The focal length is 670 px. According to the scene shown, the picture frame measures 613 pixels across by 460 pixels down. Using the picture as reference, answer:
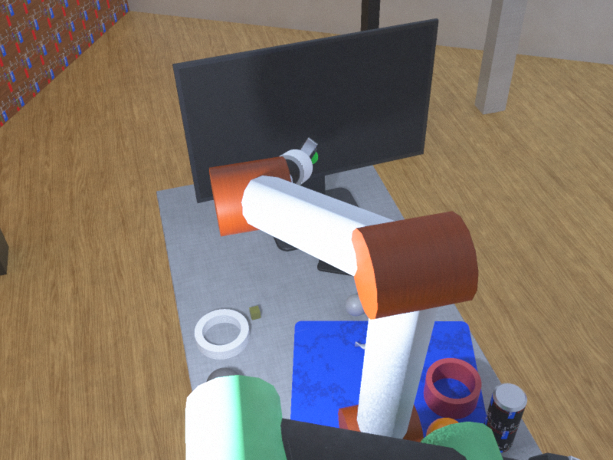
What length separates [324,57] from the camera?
129.8 centimetres

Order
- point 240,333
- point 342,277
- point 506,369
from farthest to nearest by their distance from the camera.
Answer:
point 506,369
point 342,277
point 240,333

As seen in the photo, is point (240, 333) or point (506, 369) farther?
point (506, 369)

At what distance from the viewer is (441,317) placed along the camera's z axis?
134.8 centimetres

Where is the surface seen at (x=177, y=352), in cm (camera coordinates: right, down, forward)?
(-47.3, 44.8, 245.0)

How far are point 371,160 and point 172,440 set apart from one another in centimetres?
123.3

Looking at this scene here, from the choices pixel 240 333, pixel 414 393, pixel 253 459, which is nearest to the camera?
pixel 253 459

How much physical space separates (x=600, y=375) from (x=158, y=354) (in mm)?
1568

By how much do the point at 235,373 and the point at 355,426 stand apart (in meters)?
0.314

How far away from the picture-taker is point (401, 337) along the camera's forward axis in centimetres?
72.8

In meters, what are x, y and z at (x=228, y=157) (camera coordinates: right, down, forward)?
(-0.161, -0.149, 1.381)

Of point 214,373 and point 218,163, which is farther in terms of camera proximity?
point 218,163

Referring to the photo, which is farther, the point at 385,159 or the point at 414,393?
the point at 385,159

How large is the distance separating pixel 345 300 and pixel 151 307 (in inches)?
55.67

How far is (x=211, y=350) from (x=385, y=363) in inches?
22.44

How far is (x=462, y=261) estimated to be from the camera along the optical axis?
65.0cm

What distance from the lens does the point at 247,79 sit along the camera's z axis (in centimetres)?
127.6

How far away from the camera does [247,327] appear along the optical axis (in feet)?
4.304

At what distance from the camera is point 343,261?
726 mm

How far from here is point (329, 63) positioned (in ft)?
4.293

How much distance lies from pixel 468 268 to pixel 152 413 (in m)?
1.844

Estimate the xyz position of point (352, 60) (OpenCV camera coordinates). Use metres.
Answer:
(0.092, -0.335, 1.321)

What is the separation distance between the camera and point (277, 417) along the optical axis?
648 millimetres
